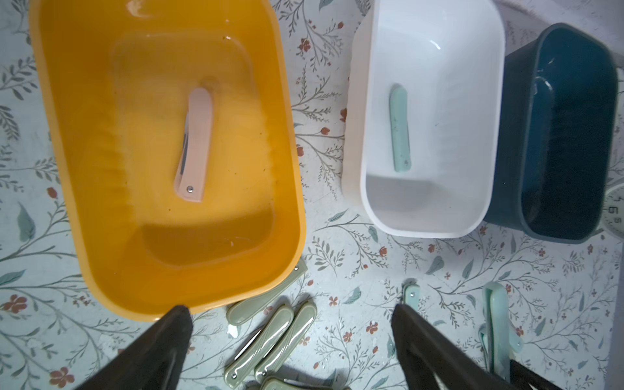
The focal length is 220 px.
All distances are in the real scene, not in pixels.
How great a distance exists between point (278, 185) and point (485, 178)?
23.2 cm

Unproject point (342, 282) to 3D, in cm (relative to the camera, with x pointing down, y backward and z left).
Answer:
(10.1, -26.5, -5.5)

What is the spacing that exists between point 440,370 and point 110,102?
276 mm

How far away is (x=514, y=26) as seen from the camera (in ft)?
1.017

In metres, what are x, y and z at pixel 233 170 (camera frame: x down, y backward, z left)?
(-0.023, -0.229, 0.066)

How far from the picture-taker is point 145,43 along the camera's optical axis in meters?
0.201

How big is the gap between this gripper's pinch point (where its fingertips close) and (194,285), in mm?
142

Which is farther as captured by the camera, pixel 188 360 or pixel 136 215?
pixel 188 360

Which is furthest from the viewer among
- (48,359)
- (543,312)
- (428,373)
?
(543,312)

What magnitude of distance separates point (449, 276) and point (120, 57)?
44.4 cm

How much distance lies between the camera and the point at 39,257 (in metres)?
0.196

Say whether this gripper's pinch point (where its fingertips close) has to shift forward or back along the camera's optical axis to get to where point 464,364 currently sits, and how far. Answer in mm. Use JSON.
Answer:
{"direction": "back", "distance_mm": 34}

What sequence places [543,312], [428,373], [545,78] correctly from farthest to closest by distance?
[543,312] > [545,78] > [428,373]

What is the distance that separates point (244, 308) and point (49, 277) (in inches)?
7.05

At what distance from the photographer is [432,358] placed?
7.0cm

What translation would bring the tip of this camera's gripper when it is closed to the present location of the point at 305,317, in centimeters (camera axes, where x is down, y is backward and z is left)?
(8.2, -15.5, -0.9)

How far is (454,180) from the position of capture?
279mm

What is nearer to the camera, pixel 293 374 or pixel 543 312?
pixel 293 374

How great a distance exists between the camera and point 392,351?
284 millimetres

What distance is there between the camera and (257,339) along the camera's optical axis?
0.241 metres

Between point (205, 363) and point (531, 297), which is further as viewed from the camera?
point (531, 297)

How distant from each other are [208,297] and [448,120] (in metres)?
0.334

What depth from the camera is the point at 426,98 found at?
0.901 ft

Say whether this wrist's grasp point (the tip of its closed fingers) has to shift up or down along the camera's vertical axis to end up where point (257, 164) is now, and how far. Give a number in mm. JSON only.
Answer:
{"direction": "up", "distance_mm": 80}

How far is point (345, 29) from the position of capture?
0.253 m

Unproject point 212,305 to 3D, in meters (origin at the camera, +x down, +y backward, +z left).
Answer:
(0.082, -0.172, 0.067)

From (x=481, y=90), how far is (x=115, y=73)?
0.385 metres
